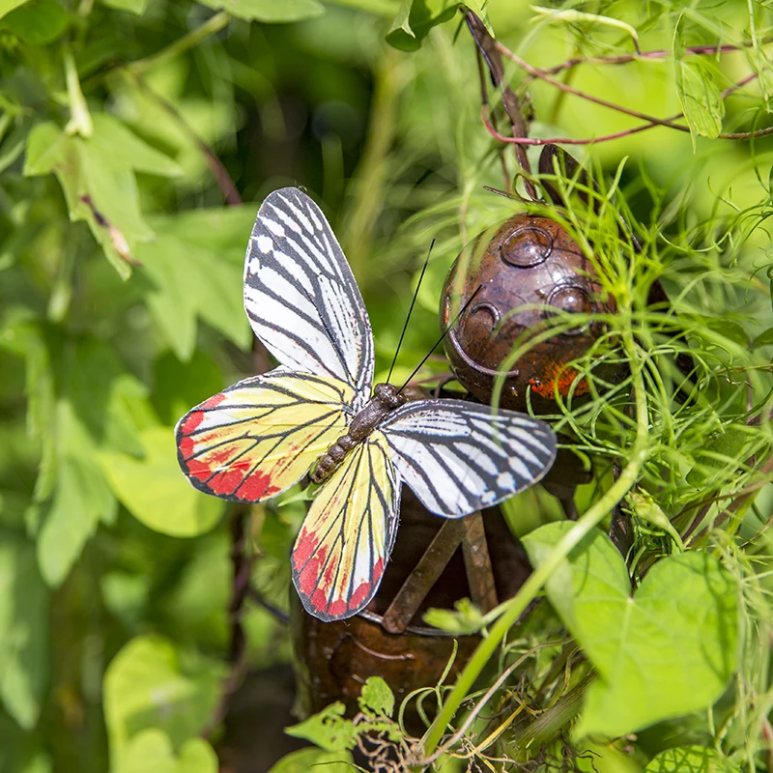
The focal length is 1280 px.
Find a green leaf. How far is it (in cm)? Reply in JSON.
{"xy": [78, 446], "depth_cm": 41.3}
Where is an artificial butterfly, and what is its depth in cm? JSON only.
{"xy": [341, 419], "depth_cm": 32.6}
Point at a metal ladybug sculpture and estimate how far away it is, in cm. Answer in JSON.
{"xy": [521, 308], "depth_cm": 28.8}
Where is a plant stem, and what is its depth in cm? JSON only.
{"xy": [552, 561], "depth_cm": 26.7}
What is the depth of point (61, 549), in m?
0.404
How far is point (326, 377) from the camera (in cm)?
32.7
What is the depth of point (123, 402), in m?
0.430
